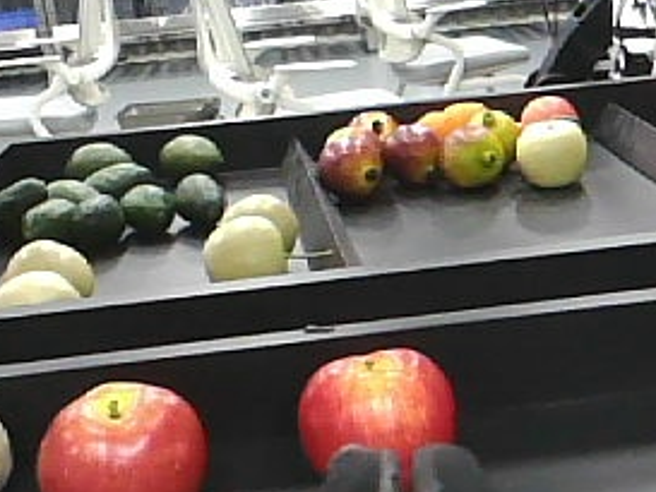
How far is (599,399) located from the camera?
2.758 feet

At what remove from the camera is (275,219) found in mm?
1148

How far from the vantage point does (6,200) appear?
1374 mm

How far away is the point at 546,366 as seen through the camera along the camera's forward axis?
0.839 m

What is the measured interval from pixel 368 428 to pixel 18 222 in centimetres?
77.6

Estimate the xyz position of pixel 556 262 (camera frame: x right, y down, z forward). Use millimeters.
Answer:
(181, 14, 936)

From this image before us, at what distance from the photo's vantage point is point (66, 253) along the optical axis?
43.30 inches

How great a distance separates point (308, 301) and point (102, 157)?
0.710 meters

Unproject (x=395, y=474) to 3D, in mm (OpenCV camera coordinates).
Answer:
(6, 22, 113)

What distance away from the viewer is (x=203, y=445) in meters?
0.740

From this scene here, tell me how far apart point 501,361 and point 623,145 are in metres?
0.744

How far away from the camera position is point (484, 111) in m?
1.498

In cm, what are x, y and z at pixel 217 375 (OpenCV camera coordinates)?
(-7.6, 9.0, 82.8)

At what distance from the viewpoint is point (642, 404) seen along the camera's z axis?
82.4 centimetres

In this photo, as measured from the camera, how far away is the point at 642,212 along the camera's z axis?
1.261 metres

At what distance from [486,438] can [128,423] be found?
0.809 feet
